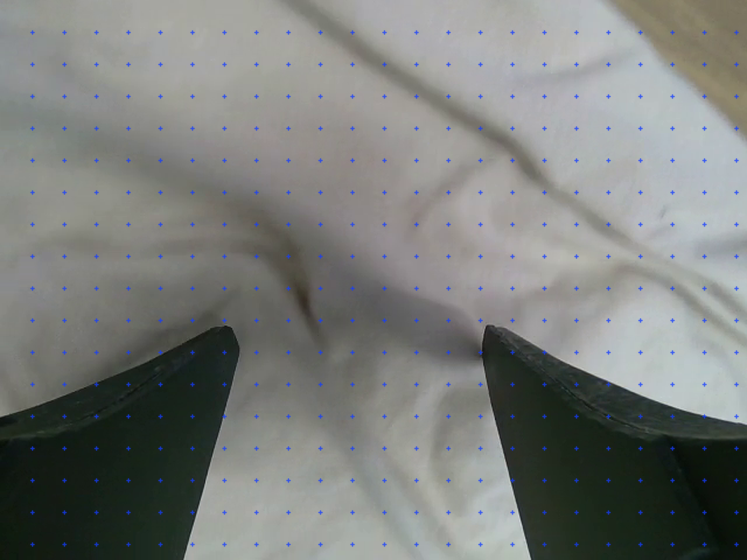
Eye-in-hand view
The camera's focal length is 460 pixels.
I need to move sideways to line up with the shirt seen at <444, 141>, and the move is 0.03 m right.
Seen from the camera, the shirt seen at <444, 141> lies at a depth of 0.16 m.
